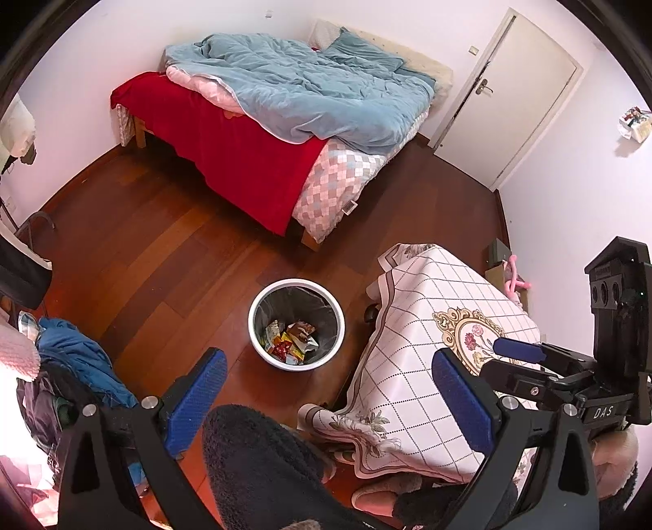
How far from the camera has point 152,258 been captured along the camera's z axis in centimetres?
84.7

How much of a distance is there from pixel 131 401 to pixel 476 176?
10.462ft

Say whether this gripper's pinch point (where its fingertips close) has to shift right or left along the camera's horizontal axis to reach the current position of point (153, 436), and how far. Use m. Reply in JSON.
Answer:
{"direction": "left", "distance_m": 0.057}

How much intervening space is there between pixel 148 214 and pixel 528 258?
2.287m

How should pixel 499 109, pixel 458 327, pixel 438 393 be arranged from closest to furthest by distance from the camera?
pixel 438 393 → pixel 458 327 → pixel 499 109

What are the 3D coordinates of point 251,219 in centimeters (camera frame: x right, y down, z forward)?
(-35.5, -26.3, 109.5)

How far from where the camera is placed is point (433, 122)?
2092mm

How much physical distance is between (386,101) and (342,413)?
4.091 feet

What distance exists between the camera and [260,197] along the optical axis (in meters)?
0.902

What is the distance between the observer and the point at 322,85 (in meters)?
0.917

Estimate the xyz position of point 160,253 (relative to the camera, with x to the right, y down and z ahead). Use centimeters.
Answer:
(-70.1, -9.7, 87.2)

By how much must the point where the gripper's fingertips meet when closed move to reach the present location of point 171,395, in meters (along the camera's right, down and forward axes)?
(-0.062, 0.012, -0.054)

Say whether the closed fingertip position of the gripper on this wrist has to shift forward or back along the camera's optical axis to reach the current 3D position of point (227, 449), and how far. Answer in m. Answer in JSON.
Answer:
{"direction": "forward", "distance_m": 0.155}

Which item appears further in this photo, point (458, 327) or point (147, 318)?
point (147, 318)

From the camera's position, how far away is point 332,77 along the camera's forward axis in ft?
3.773

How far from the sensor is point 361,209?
135.3 centimetres

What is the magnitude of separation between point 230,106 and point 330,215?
0.542 meters

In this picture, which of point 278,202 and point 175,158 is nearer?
point 278,202

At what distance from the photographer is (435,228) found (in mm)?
1503

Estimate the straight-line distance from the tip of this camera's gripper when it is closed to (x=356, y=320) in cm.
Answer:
87.9

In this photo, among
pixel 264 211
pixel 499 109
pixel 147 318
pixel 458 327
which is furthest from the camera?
pixel 499 109

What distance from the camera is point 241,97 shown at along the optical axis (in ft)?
2.104

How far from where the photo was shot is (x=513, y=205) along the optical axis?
181.7 cm

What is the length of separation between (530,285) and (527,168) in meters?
1.454

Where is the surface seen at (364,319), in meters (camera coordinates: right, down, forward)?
(0.145, 0.174, 1.000)

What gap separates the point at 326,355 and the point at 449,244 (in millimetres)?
1233

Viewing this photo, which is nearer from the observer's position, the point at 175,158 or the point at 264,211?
the point at 264,211
